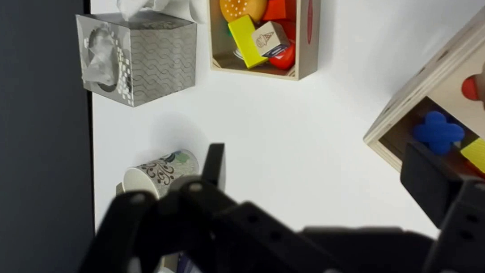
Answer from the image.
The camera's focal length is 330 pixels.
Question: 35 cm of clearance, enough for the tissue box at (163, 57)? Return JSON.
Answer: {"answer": true}

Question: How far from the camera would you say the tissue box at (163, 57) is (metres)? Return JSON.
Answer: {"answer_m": 0.467}

